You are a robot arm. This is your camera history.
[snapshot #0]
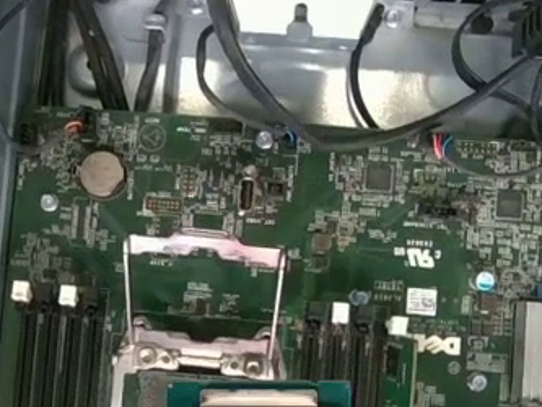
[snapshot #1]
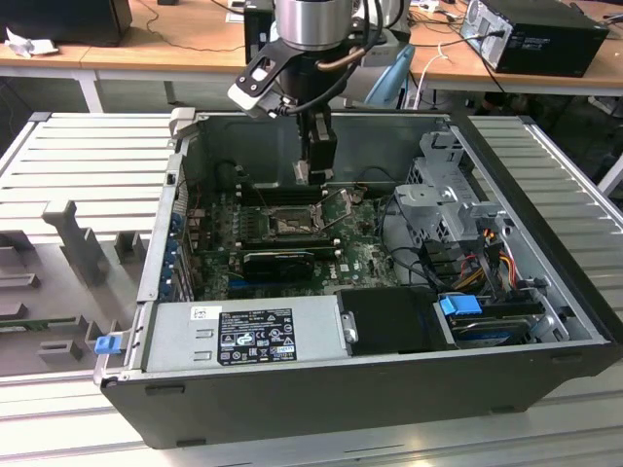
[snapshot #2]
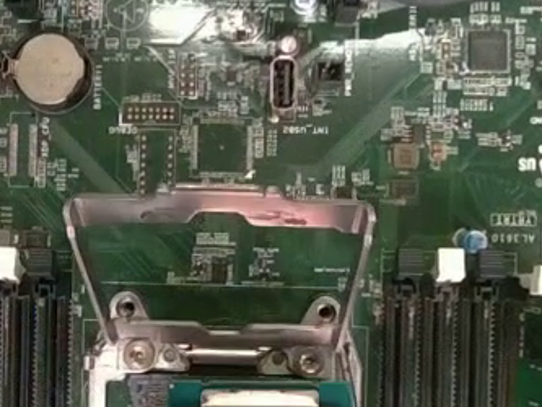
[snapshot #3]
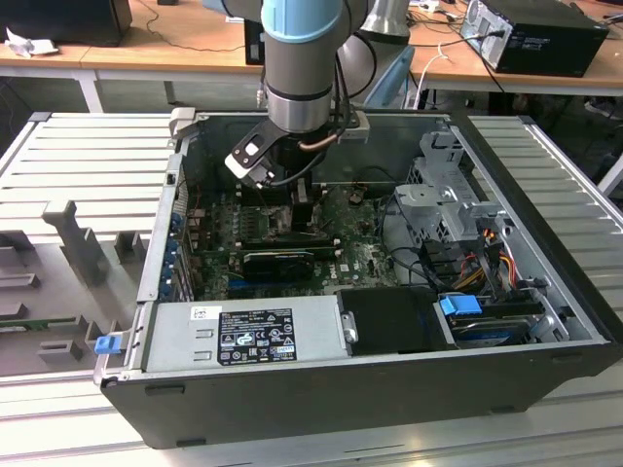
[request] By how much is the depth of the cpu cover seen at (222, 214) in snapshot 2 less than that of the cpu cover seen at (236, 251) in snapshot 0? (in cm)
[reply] 10.3 cm
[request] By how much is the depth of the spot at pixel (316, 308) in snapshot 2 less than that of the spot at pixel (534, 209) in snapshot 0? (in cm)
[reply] 11.3 cm
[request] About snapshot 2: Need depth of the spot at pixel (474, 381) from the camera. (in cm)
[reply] 17.7 cm
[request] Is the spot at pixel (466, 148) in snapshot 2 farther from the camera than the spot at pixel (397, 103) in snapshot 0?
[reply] no
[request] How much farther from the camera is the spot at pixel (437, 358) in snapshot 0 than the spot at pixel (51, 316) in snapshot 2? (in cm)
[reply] 10.8 cm
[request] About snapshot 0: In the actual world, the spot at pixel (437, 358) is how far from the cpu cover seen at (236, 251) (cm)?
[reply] 9.9 cm
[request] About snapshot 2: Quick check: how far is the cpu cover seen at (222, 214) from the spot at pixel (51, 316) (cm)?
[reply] 5.6 cm
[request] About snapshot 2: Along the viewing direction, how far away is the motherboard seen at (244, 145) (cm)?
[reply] 18.3 cm
